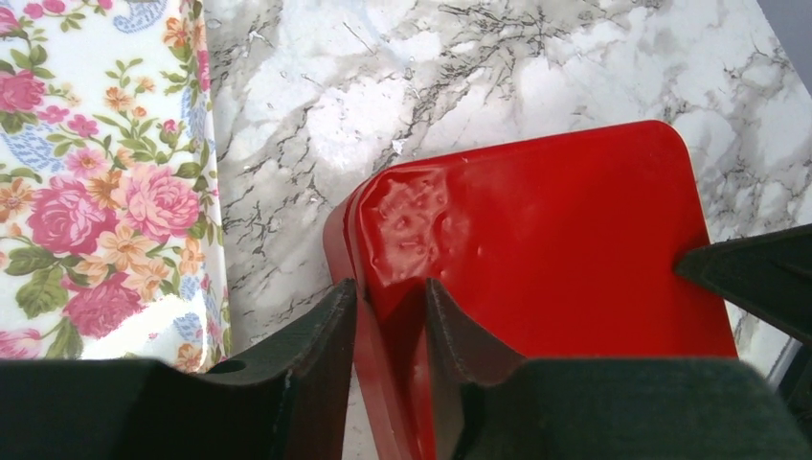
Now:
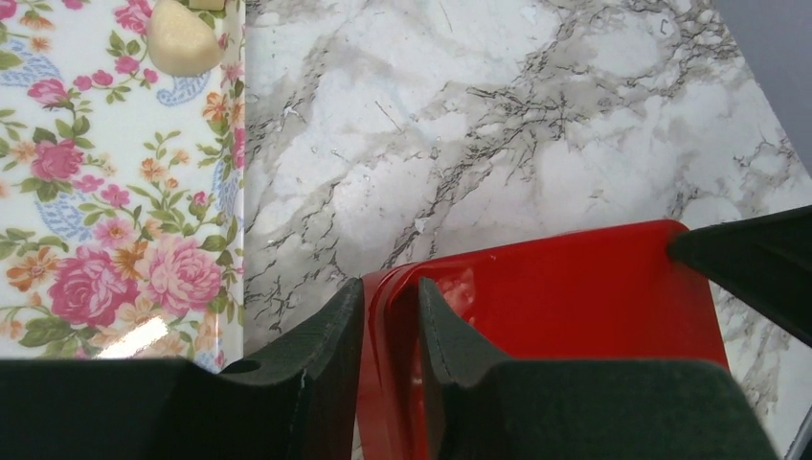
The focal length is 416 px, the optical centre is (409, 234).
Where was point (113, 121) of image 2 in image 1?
[71, 49]
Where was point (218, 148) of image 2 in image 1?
[184, 74]
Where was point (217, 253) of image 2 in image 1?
[193, 180]
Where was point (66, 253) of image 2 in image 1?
[40, 184]
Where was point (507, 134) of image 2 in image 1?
[483, 52]
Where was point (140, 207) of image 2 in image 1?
[109, 137]
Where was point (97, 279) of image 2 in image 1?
[74, 209]
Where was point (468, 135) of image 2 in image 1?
[443, 54]
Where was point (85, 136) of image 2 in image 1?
[44, 66]
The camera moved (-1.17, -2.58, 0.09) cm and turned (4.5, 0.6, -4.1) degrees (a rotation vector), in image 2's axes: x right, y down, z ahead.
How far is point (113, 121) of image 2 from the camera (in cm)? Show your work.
Same point in image 1: (71, 49)
Lens distortion: small
Without the rotation = (71, 49) rotated by (-4.5, -0.6, 4.1) degrees = (88, 63)
Parallax in y = 63 - 121 = -58 px
Pixels from centre = 63 - 234 = -171 px
Depth = (focal length · move down - pixels from centre · move ahead) / parallax = (416 · (-2.58) - (-171) · 0.09) / (-58) = (-1073.28 - (-15.39)) / (-58) = -1057.89 / (-58) = 18.2 cm
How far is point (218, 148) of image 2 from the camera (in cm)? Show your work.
Same point in image 1: (184, 74)
Lens distortion: small
Without the rotation = (184, 74) rotated by (-4.5, -0.6, 4.1) degrees = (195, 94)
Parallax in y = 94 - 148 = -54 px
Pixels from centre = 94 - 234 = -140 px
Depth = (focal length · move down - pixels from centre · move ahead) / parallax = (416 · (-2.58) - (-140) · 0.09) / (-54) = (-1073.28 - (-12.6)) / (-54) = -1060.68 / (-54) = 19.6 cm
